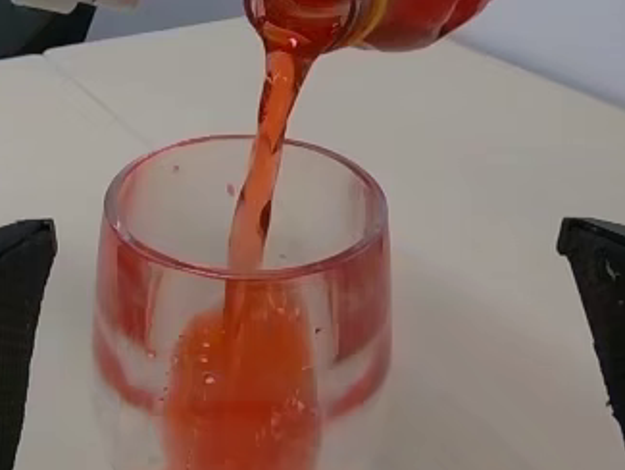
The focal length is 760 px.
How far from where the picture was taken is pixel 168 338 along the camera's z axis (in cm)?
15.3

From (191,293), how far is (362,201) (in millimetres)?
47

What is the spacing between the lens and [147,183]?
16.8 centimetres

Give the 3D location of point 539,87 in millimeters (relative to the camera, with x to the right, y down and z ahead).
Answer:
(208, -137, 715)

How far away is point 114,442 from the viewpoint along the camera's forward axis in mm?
171

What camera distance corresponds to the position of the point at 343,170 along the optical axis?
0.18 meters

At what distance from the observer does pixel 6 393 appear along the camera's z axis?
83 millimetres

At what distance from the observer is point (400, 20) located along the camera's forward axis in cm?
18.6

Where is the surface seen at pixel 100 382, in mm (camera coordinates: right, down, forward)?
(-48, 33, 170)

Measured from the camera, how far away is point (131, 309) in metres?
0.15

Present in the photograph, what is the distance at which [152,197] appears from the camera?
6.70 inches

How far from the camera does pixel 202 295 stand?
0.484ft

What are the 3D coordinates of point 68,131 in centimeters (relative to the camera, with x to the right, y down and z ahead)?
(-18.6, -7.8, 55.7)
